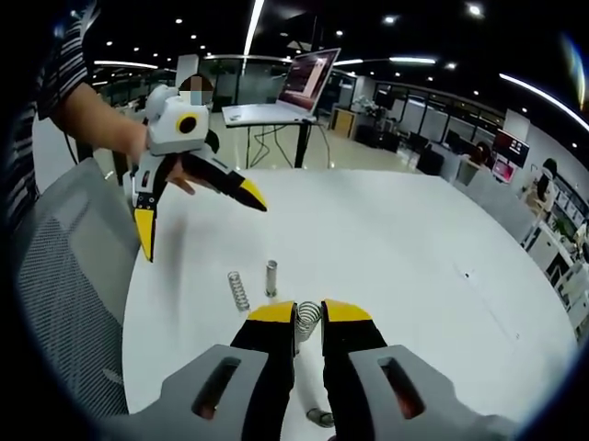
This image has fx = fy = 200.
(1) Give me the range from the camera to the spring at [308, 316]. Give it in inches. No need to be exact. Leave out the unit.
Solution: 5
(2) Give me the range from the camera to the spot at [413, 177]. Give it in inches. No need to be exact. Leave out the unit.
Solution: 30
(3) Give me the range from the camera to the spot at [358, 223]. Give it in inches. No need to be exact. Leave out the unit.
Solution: 15
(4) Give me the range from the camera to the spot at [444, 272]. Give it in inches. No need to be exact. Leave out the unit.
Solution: 12
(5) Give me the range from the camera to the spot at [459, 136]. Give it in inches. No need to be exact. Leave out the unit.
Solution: 123
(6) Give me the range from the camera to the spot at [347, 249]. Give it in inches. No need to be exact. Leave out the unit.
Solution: 13
